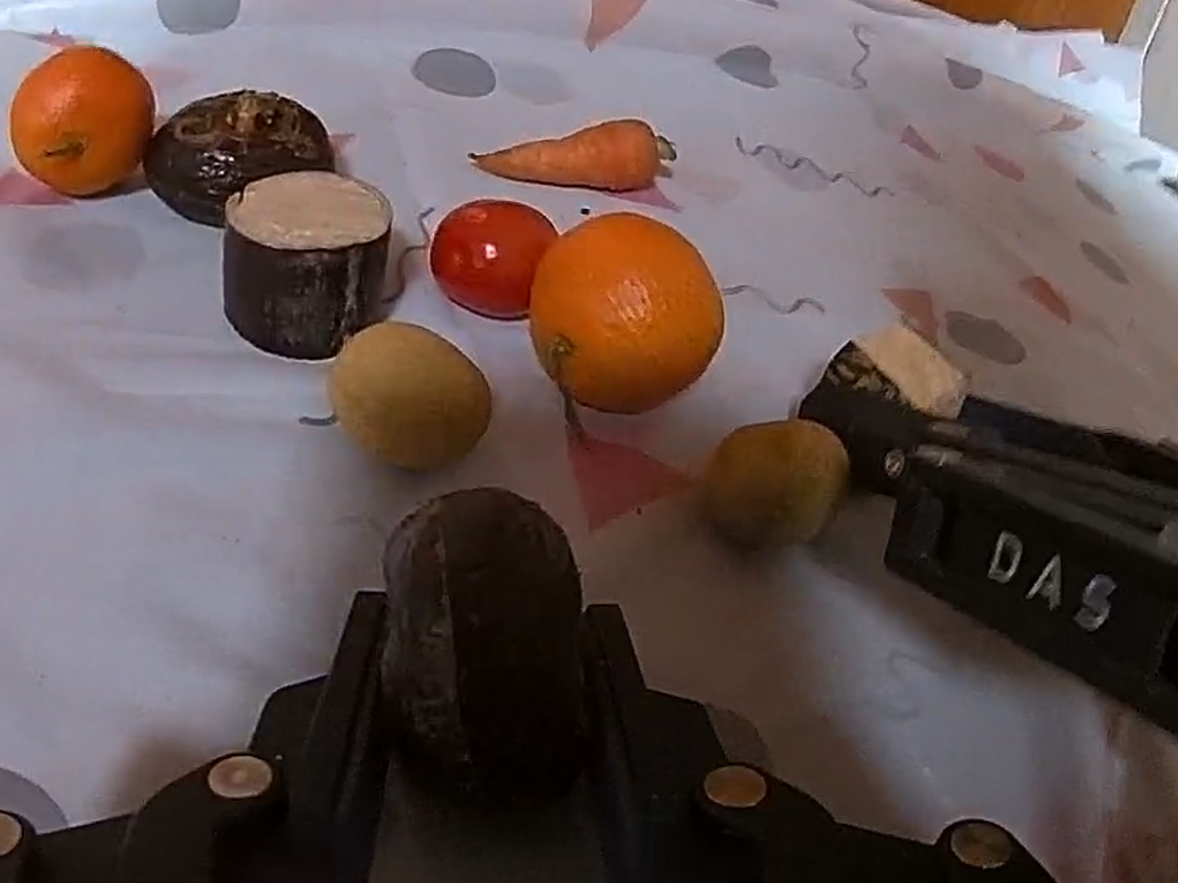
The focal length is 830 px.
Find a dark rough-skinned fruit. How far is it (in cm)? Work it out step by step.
Position in the image: (485, 673)
Opposite edges: (382, 655), (582, 643)
Size in the image = √((582 − 382)² + (655 − 643)²) = 200 px
True size ≈ 2.5 cm
Depth = focal length × true size / size in the image = 830 × 2.5 / 200 = 10.4 cm
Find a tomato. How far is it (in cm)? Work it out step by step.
Position in the image: (485, 252)
Opposite edges: (466, 309), (508, 201)
Size in the image = √((508 − 466)² + (309 − 201)²) = 116 px
True size ≈ 2.6 cm
Depth = focal length × true size / size in the image = 830 × 2.6 / 116 = 18.6 cm
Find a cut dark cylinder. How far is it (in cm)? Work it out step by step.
Position in the image: (305, 247)
Opposite edges: (222, 259), (385, 269)
Size in the image = √((385 − 222)² + (269 − 259)²) = 163 px
True size ≈ 3.3 cm
Depth = focal length × true size / size in the image = 830 × 3.3 / 163 = 16.8 cm
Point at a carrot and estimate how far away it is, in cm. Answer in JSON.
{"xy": [612, 155], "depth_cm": 23.6}
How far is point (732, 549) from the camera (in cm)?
15.1
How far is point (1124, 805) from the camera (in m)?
0.114
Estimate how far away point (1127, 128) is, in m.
0.459
